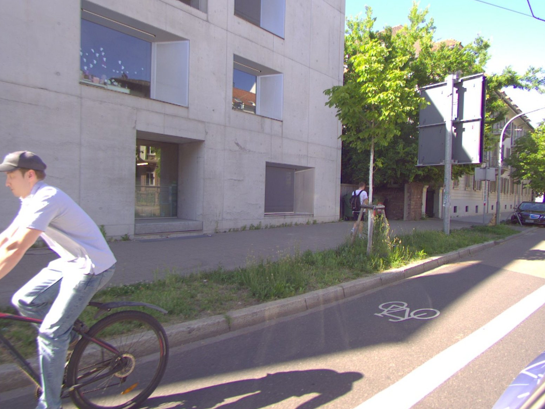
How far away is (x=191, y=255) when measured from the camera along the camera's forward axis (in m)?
7.88

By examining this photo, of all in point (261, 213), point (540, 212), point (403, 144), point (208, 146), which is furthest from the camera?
point (540, 212)

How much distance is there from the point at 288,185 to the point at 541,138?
23.3 m

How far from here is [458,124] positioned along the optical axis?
13.7 meters

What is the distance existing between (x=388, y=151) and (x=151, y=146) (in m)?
12.9

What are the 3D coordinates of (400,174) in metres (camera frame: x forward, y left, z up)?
(18.76, -6.75, 1.50)

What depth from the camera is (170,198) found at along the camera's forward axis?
12602 mm

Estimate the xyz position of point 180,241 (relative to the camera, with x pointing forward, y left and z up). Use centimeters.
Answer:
(975, 263, -101)

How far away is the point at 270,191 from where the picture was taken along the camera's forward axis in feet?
47.4

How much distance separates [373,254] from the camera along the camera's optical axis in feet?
25.2

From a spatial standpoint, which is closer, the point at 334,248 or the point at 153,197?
the point at 334,248

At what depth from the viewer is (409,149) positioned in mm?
17802

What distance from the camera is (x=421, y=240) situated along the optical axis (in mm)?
10598

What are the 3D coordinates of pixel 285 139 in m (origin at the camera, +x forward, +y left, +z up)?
(14.57, -0.52, 2.62)

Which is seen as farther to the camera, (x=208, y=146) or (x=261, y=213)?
(x=261, y=213)

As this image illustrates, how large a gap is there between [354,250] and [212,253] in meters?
3.24

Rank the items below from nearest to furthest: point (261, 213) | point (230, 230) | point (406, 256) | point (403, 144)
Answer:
point (406, 256) < point (230, 230) < point (261, 213) < point (403, 144)

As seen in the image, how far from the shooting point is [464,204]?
1077 inches

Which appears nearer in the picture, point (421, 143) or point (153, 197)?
point (153, 197)

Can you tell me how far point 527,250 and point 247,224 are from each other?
8991 millimetres

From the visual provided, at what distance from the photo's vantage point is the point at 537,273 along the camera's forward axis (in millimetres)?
7478

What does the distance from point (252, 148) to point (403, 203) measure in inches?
477

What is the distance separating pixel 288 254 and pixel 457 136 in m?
9.42
